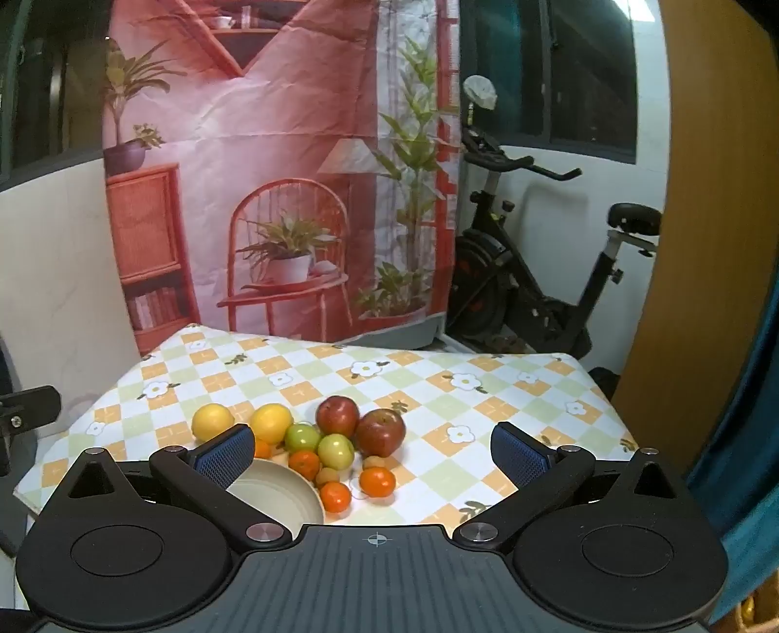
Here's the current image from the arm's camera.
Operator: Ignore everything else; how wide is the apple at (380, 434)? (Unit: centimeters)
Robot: ~6.2 centimeters
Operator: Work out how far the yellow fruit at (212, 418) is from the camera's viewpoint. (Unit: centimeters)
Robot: ~44.6 centimeters
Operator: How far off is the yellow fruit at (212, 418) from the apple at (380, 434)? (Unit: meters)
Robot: ~0.224 meters
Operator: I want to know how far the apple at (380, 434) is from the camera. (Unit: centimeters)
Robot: ~43.7 centimeters
